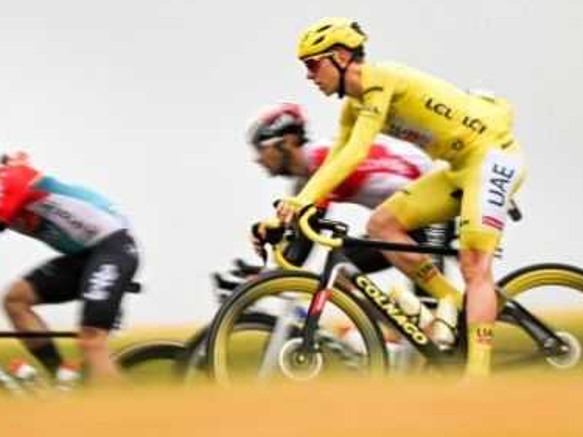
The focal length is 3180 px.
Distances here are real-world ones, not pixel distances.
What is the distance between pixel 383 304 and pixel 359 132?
1.03 meters

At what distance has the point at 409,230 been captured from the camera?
65.1 feet

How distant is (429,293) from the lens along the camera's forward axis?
64.5 feet

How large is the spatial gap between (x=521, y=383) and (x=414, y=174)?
601 centimetres

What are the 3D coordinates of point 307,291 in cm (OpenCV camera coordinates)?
(9, 42, 1833)

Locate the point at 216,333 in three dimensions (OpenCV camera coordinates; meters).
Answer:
(-0.42, 0.64, 17.78)

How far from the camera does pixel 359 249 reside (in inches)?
781

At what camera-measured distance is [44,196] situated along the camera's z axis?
20364 mm

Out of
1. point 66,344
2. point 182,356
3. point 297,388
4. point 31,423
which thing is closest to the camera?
point 31,423

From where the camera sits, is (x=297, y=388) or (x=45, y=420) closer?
(x=45, y=420)

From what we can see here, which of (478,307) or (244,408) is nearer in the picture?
(244,408)

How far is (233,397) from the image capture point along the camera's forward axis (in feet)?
46.8

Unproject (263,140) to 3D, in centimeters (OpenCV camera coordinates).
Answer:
(-18, -50, 2055)

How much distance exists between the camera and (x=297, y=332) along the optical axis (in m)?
18.2

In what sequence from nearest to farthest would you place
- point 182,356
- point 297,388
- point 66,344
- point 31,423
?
1. point 31,423
2. point 297,388
3. point 182,356
4. point 66,344

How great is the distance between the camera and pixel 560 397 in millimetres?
12974

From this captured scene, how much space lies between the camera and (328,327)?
18.4 metres

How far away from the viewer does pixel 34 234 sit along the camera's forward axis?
2061 centimetres

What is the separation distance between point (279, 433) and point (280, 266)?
7.27 metres

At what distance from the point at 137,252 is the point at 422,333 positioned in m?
2.59

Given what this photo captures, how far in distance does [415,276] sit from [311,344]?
163cm

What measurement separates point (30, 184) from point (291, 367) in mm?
2895
